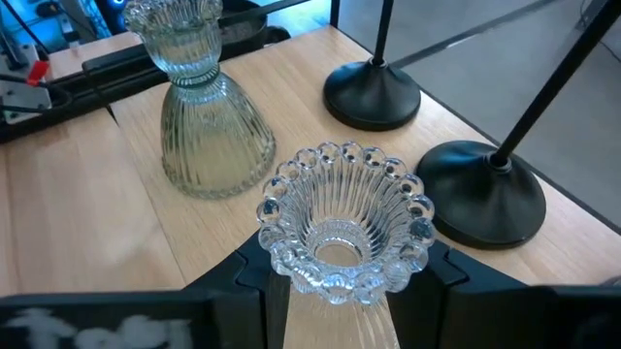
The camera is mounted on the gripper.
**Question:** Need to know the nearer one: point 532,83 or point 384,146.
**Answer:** Point 384,146

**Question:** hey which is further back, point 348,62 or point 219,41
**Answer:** Point 348,62

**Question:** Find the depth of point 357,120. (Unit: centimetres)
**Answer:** Around 20.7 cm

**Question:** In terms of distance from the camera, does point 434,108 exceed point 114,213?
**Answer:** No

